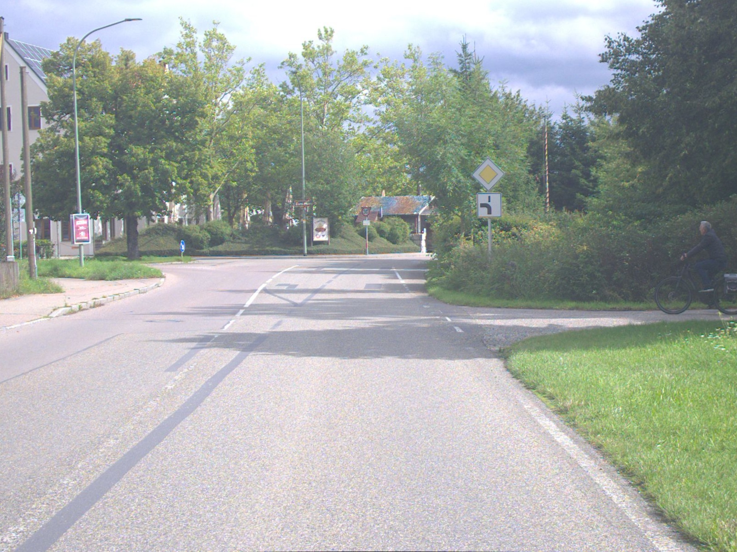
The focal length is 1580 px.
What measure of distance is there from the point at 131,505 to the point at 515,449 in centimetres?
347

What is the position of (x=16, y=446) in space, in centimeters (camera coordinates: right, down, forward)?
(-266, 128, 1195)

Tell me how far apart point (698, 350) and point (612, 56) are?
286 inches

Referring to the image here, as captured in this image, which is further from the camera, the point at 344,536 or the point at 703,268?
the point at 703,268

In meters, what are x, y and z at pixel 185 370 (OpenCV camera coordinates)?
(-2.15, 1.11, 18.57)

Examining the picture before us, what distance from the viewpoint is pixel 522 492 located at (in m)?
9.63

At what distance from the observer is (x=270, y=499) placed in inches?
371

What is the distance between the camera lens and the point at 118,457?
11156 mm

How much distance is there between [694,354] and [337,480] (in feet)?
29.1

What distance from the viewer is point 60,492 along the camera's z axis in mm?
9675

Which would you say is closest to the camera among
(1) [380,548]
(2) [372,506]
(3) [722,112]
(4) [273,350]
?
(1) [380,548]

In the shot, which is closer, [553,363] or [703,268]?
[553,363]

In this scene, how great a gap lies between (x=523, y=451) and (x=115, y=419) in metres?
3.98

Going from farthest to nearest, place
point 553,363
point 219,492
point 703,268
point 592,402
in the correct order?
1. point 703,268
2. point 553,363
3. point 592,402
4. point 219,492

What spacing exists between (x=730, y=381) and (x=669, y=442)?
152 inches

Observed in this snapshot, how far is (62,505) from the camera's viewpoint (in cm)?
925

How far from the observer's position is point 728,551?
762 centimetres

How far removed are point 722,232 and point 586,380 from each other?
1529 cm

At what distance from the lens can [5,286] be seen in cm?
3674

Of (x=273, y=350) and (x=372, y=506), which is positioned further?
(x=273, y=350)

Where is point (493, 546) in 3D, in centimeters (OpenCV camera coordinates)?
(63, 136, 797)

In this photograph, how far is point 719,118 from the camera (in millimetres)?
23792

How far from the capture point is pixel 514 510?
8.99m
